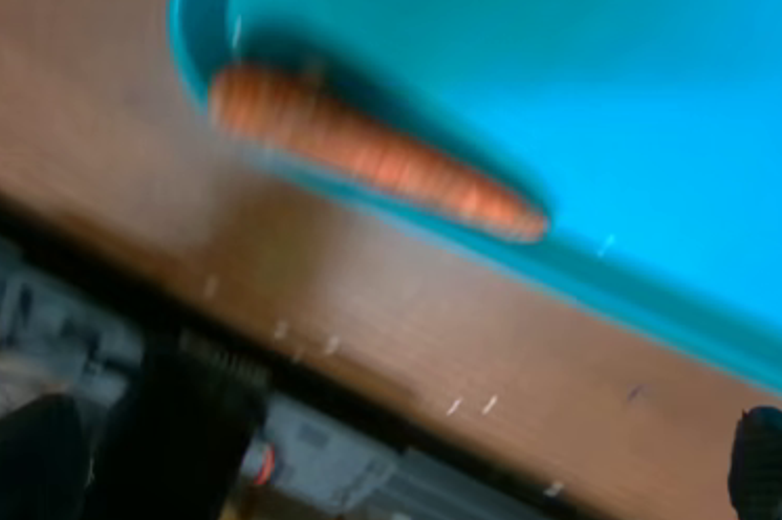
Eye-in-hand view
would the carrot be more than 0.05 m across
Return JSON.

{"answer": false}

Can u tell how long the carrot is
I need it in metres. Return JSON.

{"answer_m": 0.123}

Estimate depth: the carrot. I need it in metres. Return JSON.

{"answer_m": 0.217}

